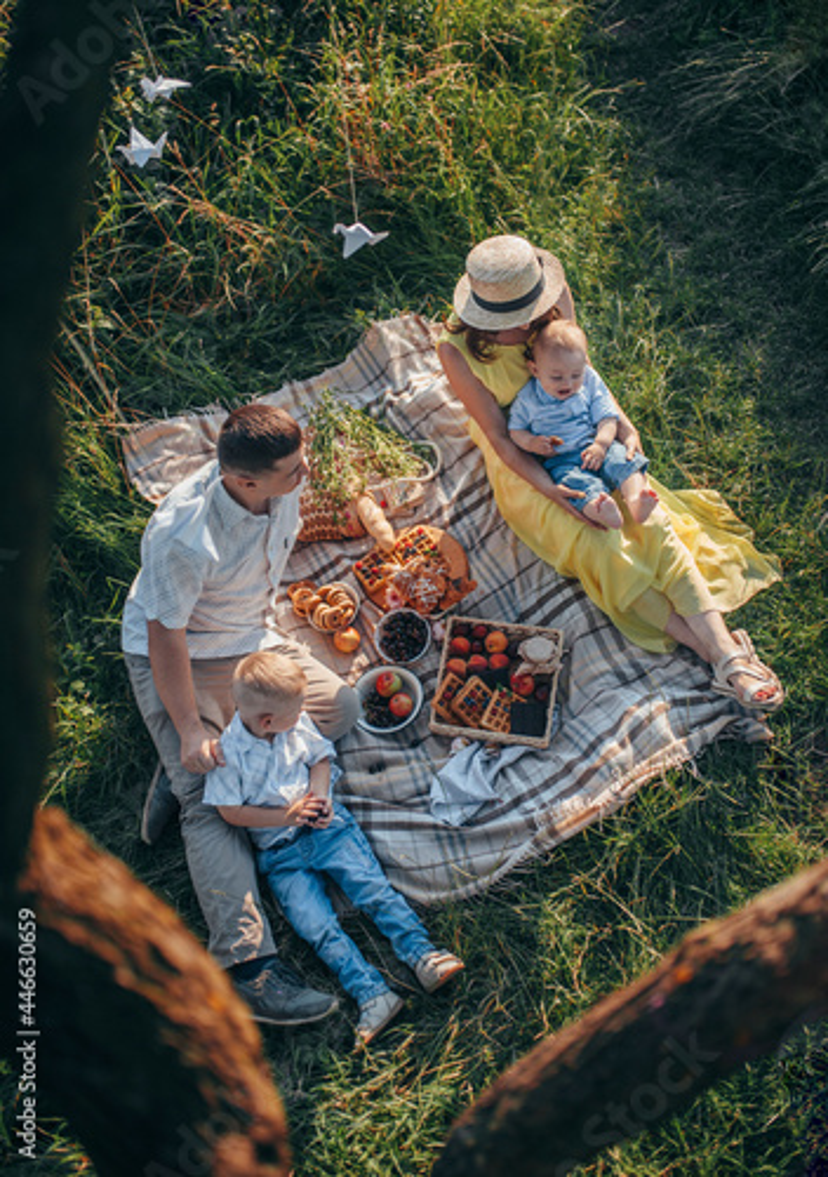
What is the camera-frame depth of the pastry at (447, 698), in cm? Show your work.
Edge pixels: (451, 672), (447, 724)
True size parallel to the image plane ≈ 23.1 cm
Size in the image = √((451 − 447)² + (724 − 672)²) = 52 px
Focal length ≈ 930 px
Depth = focal length × true size ÷ size in the image = 930 × 23.1 ÷ 52 = 413.1 cm
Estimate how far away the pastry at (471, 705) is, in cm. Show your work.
Edge pixels: (480, 677), (461, 724)
True size parallel to the image plane ≈ 22.3 cm
Size in the image = √((480 − 461)² + (724 − 677)²) = 51 px
Depth = focal length × true size ÷ size in the image = 930 × 22.3 ÷ 51 = 406.6 cm
